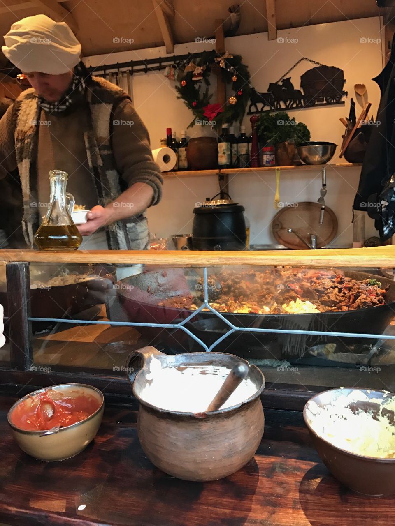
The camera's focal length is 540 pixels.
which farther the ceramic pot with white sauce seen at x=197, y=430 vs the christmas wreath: the christmas wreath
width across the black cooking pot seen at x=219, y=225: 1 foot
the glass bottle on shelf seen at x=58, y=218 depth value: 4 feet
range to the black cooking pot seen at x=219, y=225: 8 feet
